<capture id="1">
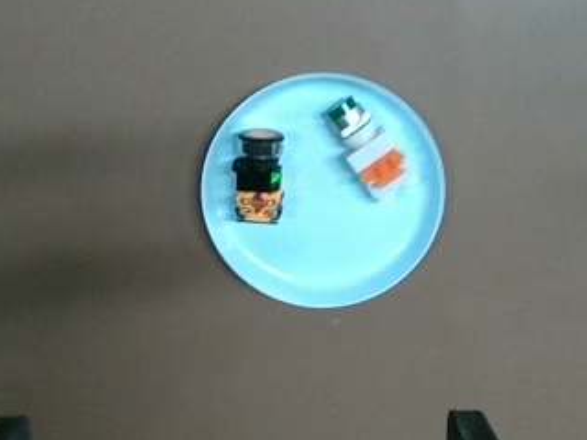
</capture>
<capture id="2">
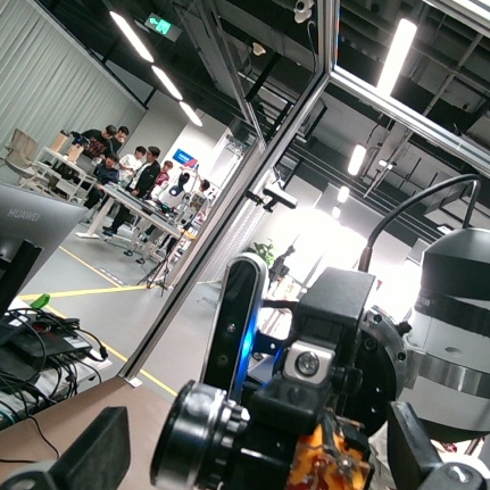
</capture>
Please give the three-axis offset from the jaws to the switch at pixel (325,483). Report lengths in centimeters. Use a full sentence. In the tool frame, the switch at pixel (325,483) is offset from the fingertips by 2.3 cm to the right, 1.6 cm down and 1.8 cm back.
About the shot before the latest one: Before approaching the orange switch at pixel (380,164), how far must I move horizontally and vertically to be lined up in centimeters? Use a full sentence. Pointing the fingers straight at the orange switch at pixel (380,164) calls for a shift of 7.7 cm to the right and 2.9 cm up.
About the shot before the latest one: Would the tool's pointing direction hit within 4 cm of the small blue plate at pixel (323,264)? No.
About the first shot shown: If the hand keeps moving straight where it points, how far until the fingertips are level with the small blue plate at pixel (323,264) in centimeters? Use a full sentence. The approach-axis offset between the TCP and the small blue plate at pixel (323,264) is 40.0 cm.
